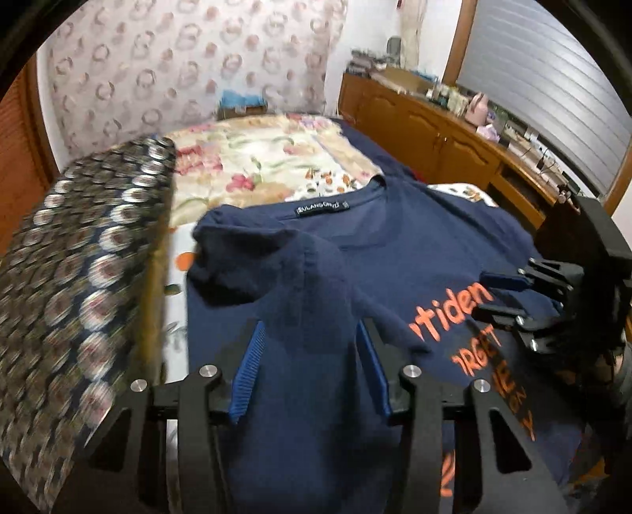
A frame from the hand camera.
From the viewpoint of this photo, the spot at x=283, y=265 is 15.4 cm away.
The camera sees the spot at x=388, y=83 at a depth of 129.8 cm.
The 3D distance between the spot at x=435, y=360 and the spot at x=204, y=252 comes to 17.9 cm.
